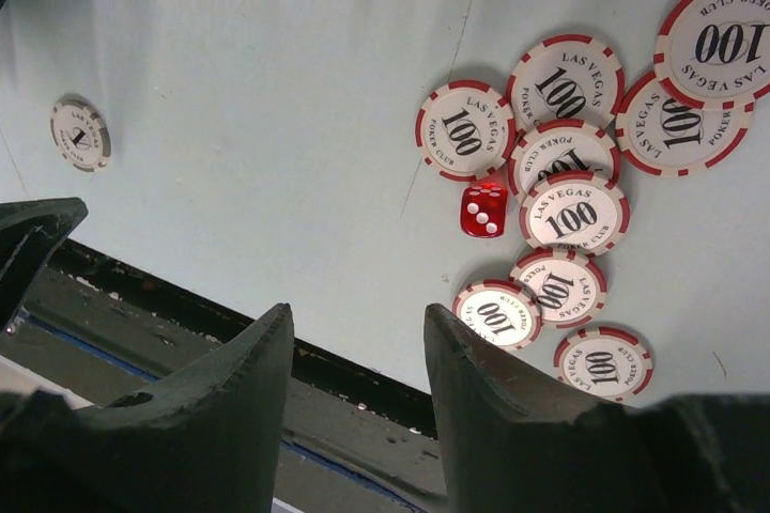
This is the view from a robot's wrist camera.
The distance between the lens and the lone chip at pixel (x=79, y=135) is 10in.
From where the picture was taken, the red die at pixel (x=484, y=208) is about 7in away.
